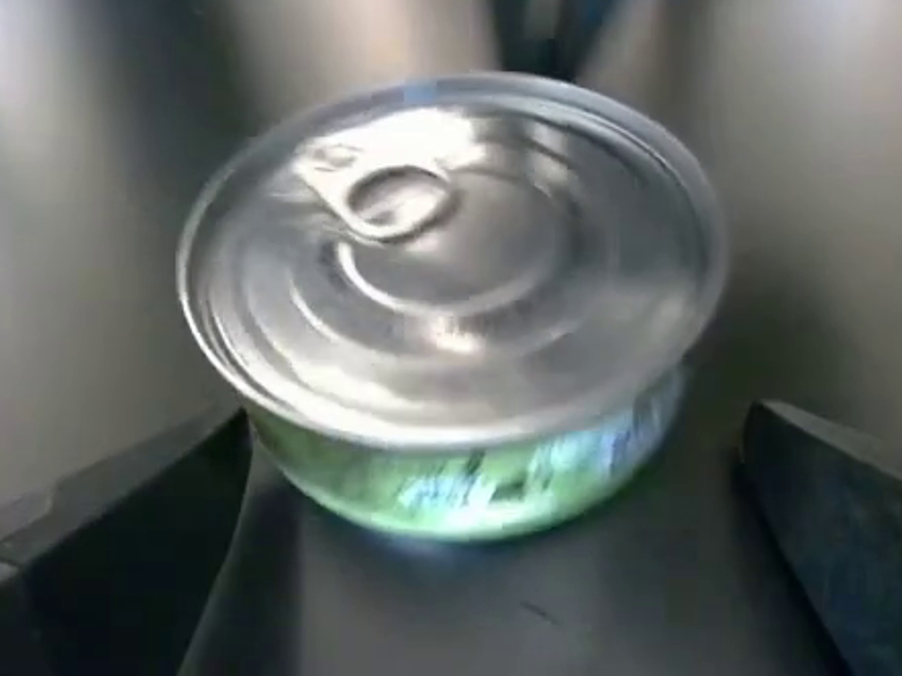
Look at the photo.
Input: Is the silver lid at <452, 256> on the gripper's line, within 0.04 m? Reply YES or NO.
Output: YES
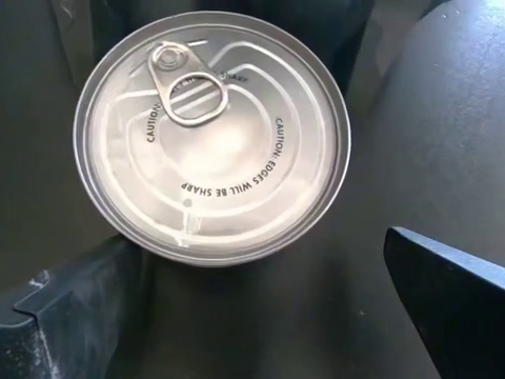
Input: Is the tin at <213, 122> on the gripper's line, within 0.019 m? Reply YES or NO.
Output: NO
